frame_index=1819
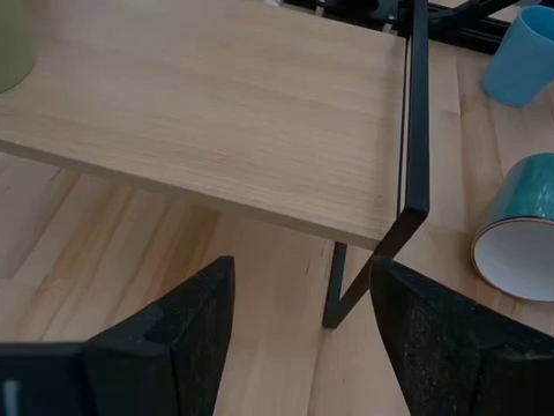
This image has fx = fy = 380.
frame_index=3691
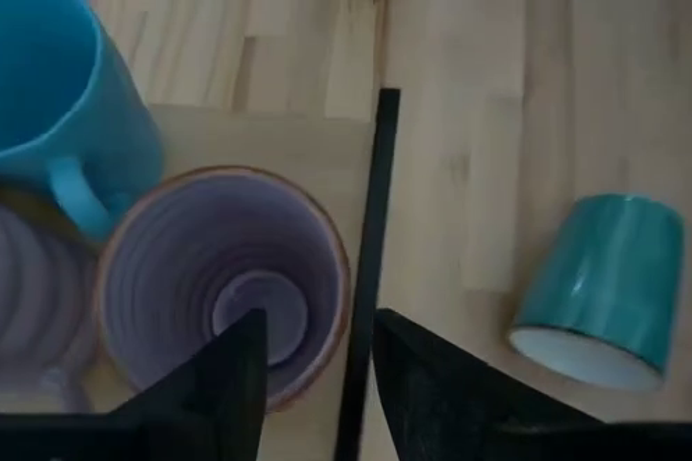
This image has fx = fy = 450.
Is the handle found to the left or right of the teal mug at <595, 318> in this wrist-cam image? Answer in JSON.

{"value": "left"}

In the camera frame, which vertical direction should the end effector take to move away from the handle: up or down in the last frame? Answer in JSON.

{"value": "down"}

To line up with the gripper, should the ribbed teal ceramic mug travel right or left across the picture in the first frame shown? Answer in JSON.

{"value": "left"}

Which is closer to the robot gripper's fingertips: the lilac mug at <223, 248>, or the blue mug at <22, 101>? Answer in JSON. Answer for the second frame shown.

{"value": "lilac mug"}

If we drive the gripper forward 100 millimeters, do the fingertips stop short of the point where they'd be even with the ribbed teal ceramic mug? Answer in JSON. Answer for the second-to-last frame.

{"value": true}

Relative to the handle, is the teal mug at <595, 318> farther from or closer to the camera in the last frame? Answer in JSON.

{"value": "farther"}

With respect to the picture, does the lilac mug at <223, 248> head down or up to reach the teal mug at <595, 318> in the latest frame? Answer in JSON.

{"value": "down"}

